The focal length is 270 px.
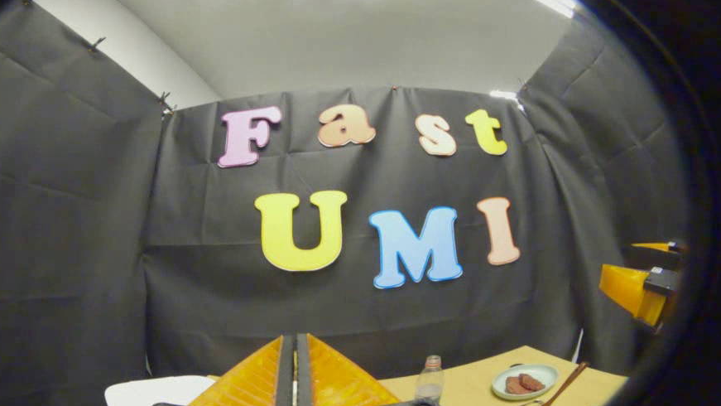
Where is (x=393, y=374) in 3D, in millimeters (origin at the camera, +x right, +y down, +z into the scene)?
(172, 714, 797)

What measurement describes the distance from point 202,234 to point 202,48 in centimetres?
255.6

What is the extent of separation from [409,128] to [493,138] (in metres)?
0.437

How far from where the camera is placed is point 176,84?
1986 mm

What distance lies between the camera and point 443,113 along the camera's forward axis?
1.202 m

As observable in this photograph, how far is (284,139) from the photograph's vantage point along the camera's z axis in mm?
1139

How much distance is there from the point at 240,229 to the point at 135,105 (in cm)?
93.7

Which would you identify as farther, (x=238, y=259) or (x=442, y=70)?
(x=442, y=70)

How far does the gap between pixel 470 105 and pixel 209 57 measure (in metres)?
2.705

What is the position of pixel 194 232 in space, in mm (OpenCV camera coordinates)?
(-668, 131, 910)

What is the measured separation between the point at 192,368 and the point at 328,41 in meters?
3.072

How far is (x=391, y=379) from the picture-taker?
2.426 ft

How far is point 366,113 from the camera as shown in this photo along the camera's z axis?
120.3 centimetres

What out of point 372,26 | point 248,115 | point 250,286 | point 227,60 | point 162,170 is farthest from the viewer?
point 227,60

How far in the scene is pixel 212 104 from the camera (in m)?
1.214

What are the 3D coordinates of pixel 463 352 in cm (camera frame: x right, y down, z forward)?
(45.2, 63.4, 83.2)

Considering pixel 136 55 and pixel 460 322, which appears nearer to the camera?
pixel 460 322

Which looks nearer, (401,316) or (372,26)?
(401,316)

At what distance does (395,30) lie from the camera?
2047mm

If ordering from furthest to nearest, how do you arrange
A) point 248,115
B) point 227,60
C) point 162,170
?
point 227,60
point 248,115
point 162,170

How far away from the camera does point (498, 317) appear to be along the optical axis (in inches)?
34.46

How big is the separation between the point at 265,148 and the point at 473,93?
45.70 inches

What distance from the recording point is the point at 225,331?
0.781 metres
